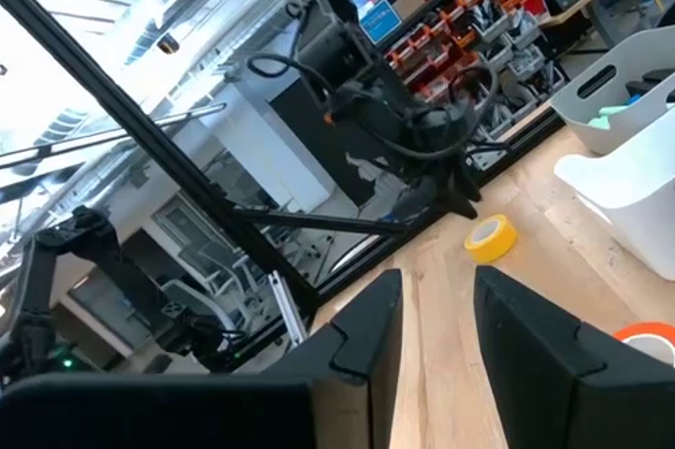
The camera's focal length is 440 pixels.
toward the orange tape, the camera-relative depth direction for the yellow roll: closer
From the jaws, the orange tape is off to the right as seen in the photo.
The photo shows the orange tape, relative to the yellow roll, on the right.
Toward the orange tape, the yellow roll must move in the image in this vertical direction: down.
